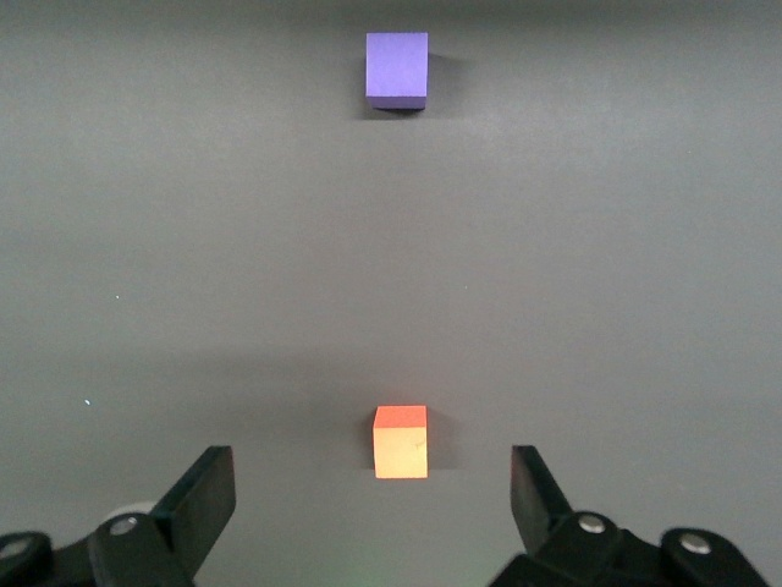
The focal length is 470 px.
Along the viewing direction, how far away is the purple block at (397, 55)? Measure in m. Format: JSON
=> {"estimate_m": 0.462}
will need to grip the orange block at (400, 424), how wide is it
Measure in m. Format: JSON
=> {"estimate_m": 0.060}
